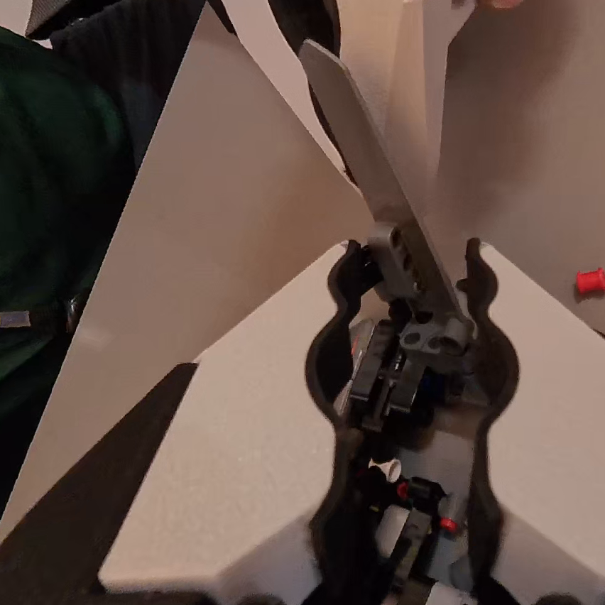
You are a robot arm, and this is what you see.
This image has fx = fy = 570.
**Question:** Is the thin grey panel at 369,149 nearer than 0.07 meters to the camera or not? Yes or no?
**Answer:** no

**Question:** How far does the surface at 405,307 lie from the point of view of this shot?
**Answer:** About 0.170 meters from the camera.

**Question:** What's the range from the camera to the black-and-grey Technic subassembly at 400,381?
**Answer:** Roughly 0.174 meters from the viewpoint.

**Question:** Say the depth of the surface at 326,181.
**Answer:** Depth: 0.250 meters.

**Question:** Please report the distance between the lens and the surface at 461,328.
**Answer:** The surface at 461,328 sits about 0.148 meters away.

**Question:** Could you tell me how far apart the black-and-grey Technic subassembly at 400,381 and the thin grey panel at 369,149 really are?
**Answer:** Straight line: 0.074 meters.

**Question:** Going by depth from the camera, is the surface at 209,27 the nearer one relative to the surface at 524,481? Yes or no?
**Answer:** no

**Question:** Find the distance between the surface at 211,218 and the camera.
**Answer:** The depth is 0.290 meters.

